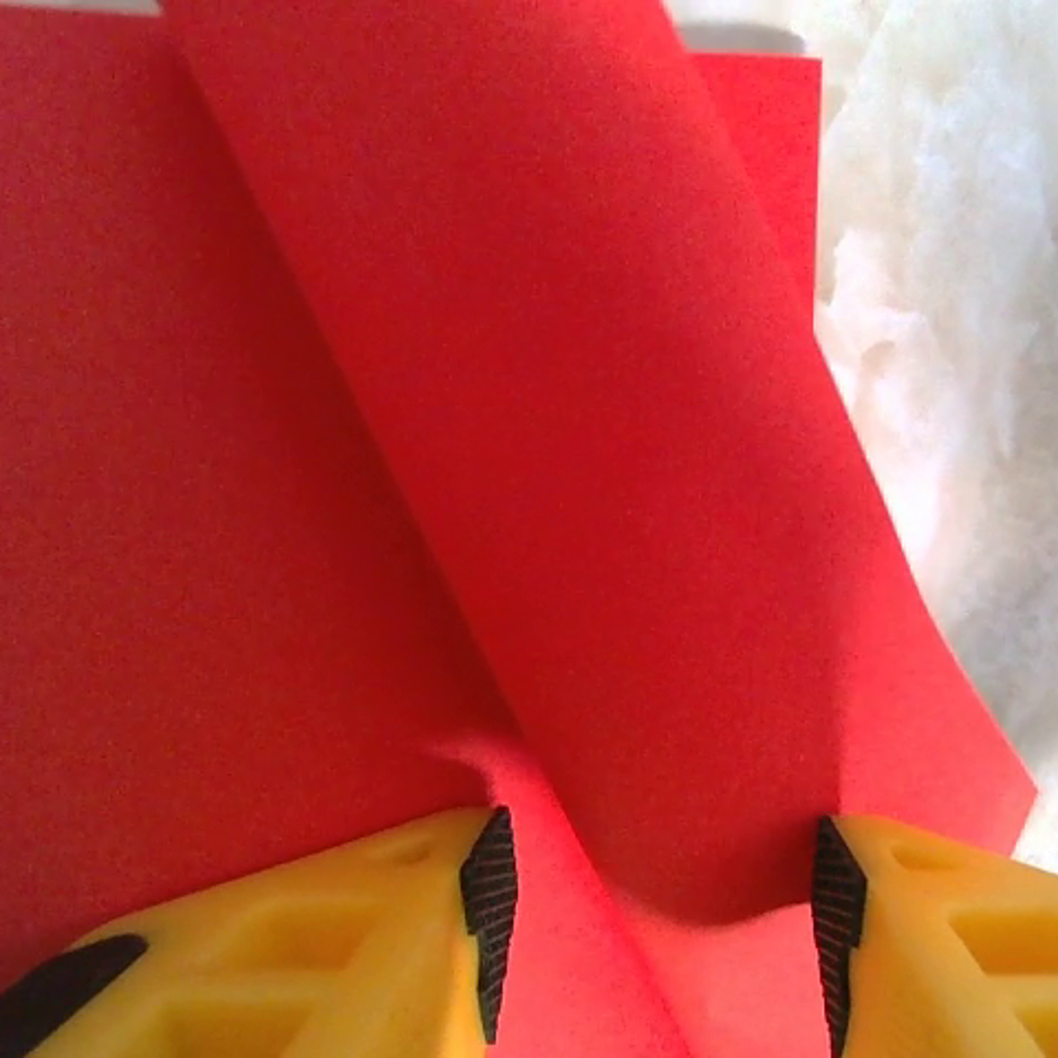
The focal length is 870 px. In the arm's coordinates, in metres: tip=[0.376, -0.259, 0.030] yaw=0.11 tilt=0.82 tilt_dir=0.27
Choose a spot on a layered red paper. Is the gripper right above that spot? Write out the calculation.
Layered red paper: pixel (419, 474)
Where the gripper would land: (653, 845)
Error right in the picture: about -0.018 m
Error up in the picture: about 0.044 m
Picture right, in the arm's axes = (cos(yaw), sin(yaw)) = (cos(0.11), sin(0.11)) = (0.994, 0.110)
Picture up, in the arm's axes = (-sin(yaw), cos(yaw)) = (-0.110, 0.994)
Move = error right * picture right + error up * picture up = -0.018 * (0.994, 0.110) + 0.044 * (-0.110, 0.994) = (-0.023, 0.042) m
Goal = tip + move = (0.376, -0.259) + (-0.023, 0.042) = (0.353, -0.217) m
Distance to move = sqrt((-0.023)^2 + 0.042^2) = 0.048 m
Lined up (within 0.02 m)? 0.048 >= 0.02, so no
